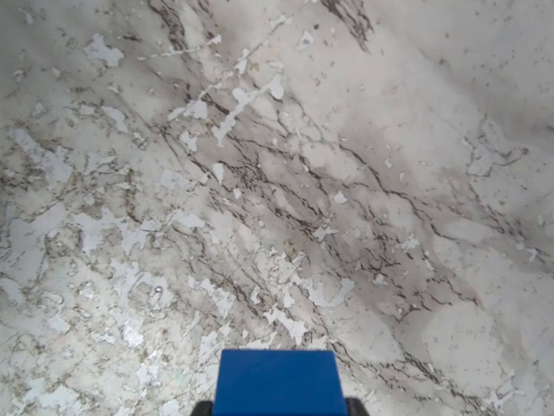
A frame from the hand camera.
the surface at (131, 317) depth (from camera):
18.0 cm
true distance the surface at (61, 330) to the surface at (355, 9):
21.2 cm
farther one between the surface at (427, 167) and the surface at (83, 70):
the surface at (427, 167)
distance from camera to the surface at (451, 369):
21.4 cm
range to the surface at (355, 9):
18.0 cm
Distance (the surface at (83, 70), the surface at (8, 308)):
11.5 cm
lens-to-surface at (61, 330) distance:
17.5 cm
